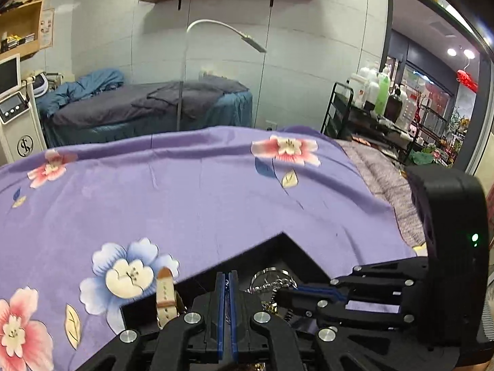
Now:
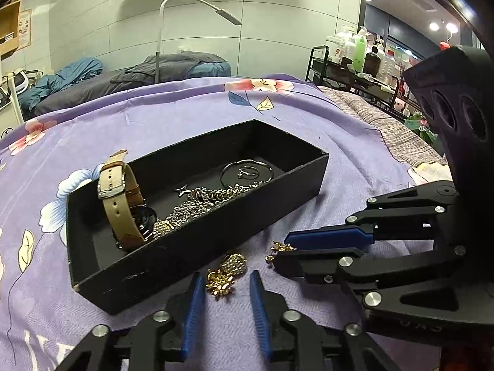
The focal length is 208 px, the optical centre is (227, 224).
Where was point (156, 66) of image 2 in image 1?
[179, 95]
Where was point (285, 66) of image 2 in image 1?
[307, 98]
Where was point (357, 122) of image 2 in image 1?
[374, 200]
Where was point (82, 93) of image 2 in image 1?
[102, 111]
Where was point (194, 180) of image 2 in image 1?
hidden
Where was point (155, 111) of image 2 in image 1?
[181, 172]
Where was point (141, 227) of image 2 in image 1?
hidden
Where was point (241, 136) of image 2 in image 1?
[269, 247]
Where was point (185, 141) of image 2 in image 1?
[222, 263]
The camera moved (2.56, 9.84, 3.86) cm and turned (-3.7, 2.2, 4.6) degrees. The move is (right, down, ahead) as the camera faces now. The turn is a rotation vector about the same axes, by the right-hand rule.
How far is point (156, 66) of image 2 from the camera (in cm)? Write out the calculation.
In image 1: (179, 95)
Lens distortion: too large to triangulate
Estimated depth ≈ 62.7 cm
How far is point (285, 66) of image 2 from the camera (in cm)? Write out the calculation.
In image 1: (307, 98)
Lens distortion: too large to triangulate
Estimated depth ≈ 101.2 cm
